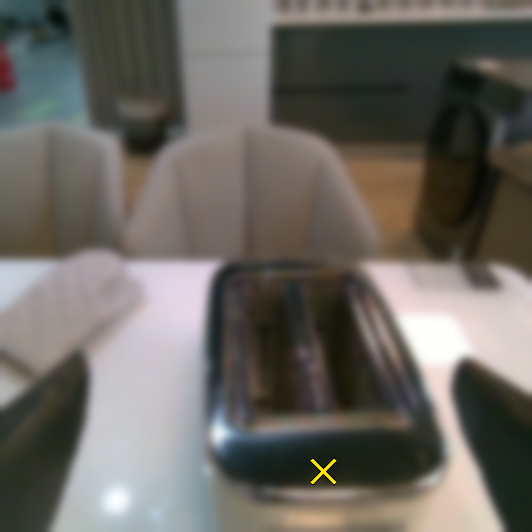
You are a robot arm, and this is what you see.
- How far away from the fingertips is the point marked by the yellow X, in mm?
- Roughly 180 millimeters
